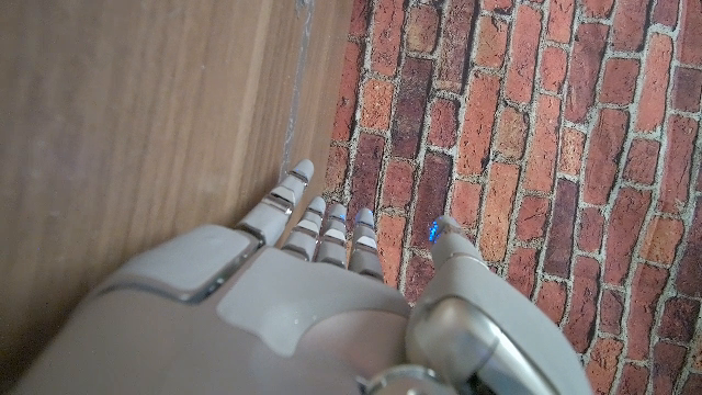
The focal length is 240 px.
hey which is further back, the spot at pixel <296, 58> or the spot at pixel <519, 182> the spot at pixel <519, 182>
What's the depth to the spot at pixel <645, 359>? approx. 507 millimeters
Need to know if the spot at pixel <191, 221> is further from the camera than the spot at pixel <226, 181>. Write 1 for yes and 0 for no. 0
Estimate depth: the spot at pixel <625, 65>. approx. 484 millimeters
Work out how far the spot at pixel <443, 60> is from the camera's viewpoint. approx. 478 millimeters
Work out how far the spot at pixel <625, 65> is from the spot at pixel <226, 181>. approx. 744 millimeters
need distance the spot at pixel <191, 221> to the spot at pixel <645, 359> approx. 836 millimeters
